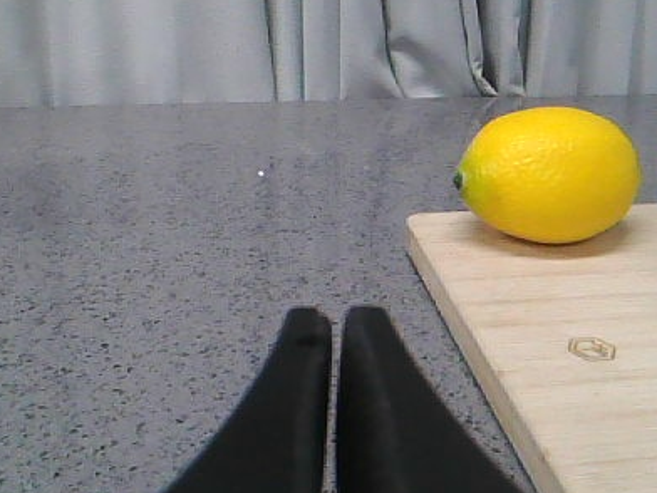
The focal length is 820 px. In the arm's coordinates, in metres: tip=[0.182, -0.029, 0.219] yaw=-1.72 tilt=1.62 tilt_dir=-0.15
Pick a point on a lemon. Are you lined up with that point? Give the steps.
Lemon: at (550, 173)
Where the gripper would land if lowered vertically: below the picture
Gap right in the picture ≈ 0.099 m
Gap up in the picture ≈ 0.240 m
Picture right, in the arm's axes = (cos(yaw), sin(yaw)) = (cos(-1.72), sin(-1.72)) = (-0.149, -0.989)
Picture up, in the arm's axes = (-sin(yaw), cos(yaw)) = (0.989, -0.149)
Move = gap right × picture right + gap up × picture up = 0.099 × (-0.149, -0.989) + 0.240 × (0.989, -0.149) = (0.223, -0.134) m
Goal = tip + move = (0.182, -0.029) + (0.223, -0.134) = (0.405, -0.163) m
Distance to move = √(0.223² + (-0.134)²) = 0.260 m
Lined up (within 0.02 m)? 0.260 ≥ 0.02, so no
